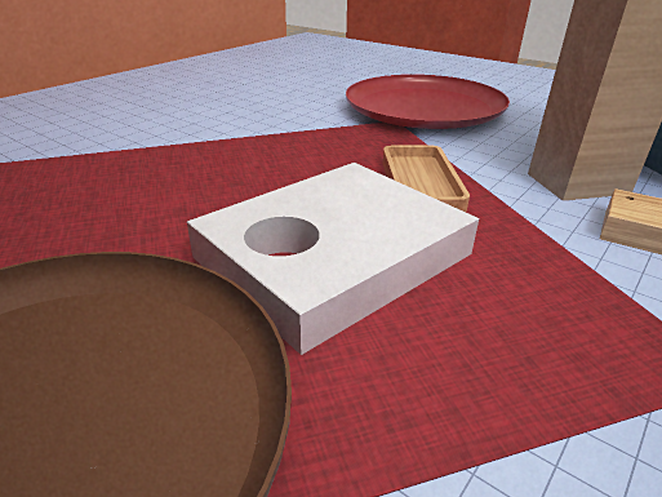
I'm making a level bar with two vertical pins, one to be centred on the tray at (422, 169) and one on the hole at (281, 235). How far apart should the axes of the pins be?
14 centimetres.
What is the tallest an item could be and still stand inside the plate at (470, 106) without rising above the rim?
1 centimetre.
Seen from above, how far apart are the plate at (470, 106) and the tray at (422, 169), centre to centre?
17 centimetres.
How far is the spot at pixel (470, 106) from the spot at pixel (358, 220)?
29 centimetres.
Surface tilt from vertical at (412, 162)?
88°.
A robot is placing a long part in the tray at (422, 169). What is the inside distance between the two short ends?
8 centimetres.
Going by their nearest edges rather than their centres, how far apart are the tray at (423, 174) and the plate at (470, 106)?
5 centimetres.
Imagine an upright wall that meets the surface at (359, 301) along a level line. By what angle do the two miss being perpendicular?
90°.
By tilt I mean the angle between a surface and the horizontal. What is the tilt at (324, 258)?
0°.
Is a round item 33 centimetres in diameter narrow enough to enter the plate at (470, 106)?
No.
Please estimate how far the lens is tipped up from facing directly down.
57°.
